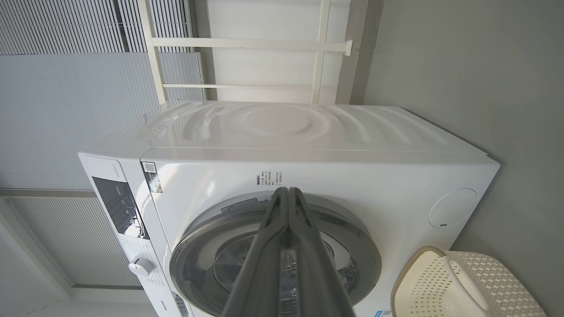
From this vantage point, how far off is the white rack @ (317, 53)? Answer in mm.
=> 987mm
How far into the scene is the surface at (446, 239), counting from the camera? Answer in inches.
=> 17.4in
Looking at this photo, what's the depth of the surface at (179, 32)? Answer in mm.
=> 911mm
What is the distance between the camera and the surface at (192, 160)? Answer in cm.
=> 33.9cm
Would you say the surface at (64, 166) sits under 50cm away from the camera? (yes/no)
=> No
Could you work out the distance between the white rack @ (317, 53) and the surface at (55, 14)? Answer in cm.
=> 118.1cm
